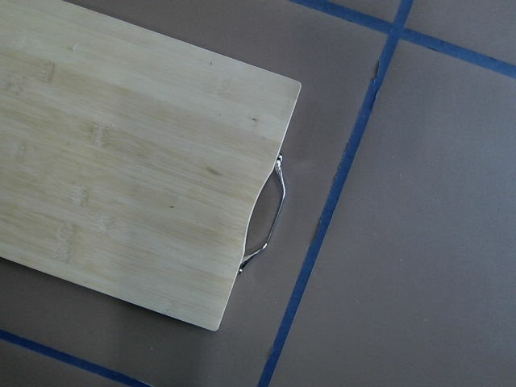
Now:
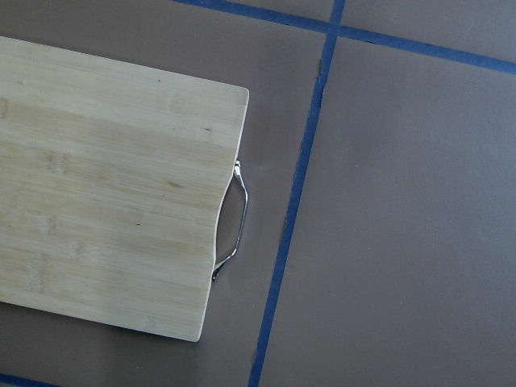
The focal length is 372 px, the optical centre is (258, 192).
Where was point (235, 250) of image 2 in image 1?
[265, 245]
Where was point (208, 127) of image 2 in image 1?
[254, 117]
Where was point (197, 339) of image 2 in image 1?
[215, 329]
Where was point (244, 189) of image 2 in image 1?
[282, 185]
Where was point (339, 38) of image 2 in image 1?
[400, 41]
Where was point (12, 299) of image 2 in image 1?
[37, 265]
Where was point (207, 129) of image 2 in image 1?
[253, 119]
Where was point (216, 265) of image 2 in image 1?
[244, 258]
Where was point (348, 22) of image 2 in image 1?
[412, 26]
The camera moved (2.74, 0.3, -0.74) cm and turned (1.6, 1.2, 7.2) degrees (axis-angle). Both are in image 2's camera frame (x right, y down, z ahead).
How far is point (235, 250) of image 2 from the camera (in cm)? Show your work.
Same point in image 1: (265, 245)
Lens distortion: small
Corrected for the turn = (265, 245) rotated by (-1.6, -1.2, -7.2) degrees = (265, 255)
Disparity in x = 265 - 235 = 30 px
Pixels from centre = 265 - 258 = 7 px
Depth = (focal length * move right - pixels from centre * move ahead) / disparity = (372 * 2.74 - 7 * (-0.74)) / 30 = (1019.28 - (-5.18)) / 30 = 1024.46 / 30 = 34.1 cm
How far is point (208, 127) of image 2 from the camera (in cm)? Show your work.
Same point in image 1: (254, 117)
Lens distortion: small
Corrected for the turn = (254, 117) rotated by (-1.6, -1.2, -7.2) degrees = (238, 129)
Disparity in x = 238 - 208 = 30 px
Pixels from centre = 238 - 258 = -20 px
Depth = (focal length * move right - pixels from centre * move ahead) / disparity = (372 * 2.74 - (-20) * (-0.74)) / 30 = (1019.28 - 14.8) / 30 = 1004.48 / 30 = 33.5 cm
